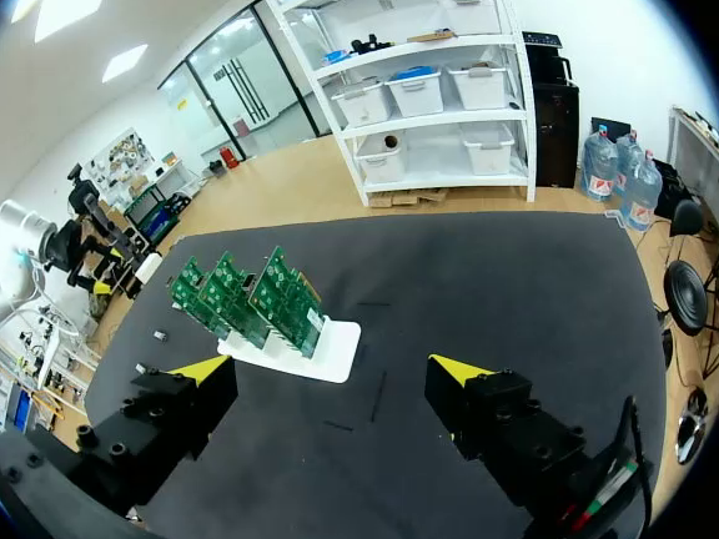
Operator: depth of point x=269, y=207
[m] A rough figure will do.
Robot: 2.3
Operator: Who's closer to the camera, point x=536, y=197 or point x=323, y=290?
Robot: point x=323, y=290
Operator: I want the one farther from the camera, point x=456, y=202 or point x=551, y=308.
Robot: point x=456, y=202
